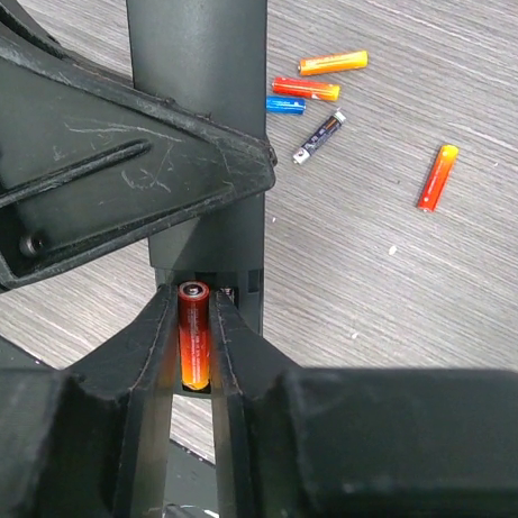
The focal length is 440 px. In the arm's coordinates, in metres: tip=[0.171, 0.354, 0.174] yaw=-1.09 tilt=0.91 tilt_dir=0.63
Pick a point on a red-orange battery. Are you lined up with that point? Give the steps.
Red-orange battery: at (193, 293)
Going straight down, the gripper lands at: (191, 301)
Gap right in the image ≈ 0.003 m
Gap up in the image ≈ 0.004 m
Image right, in the arm's axes = (cos(yaw), sin(yaw)) = (cos(-1.09), sin(-1.09)) = (0.462, -0.887)
Image up, in the arm's axes = (-sin(yaw), cos(yaw)) = (0.887, 0.462)
Move = gap right × image right + gap up × image up = 0.003 × (0.462, -0.887) + 0.004 × (0.887, 0.462) = (0.005, -0.001) m
New position = tip + move = (0.171, 0.354) + (0.005, -0.001) = (0.176, 0.353) m
Distance to move = √(0.005² + (-0.001)²) = 0.005 m
Lined up (within 0.02 m)? 0.005 < 0.02, so yes
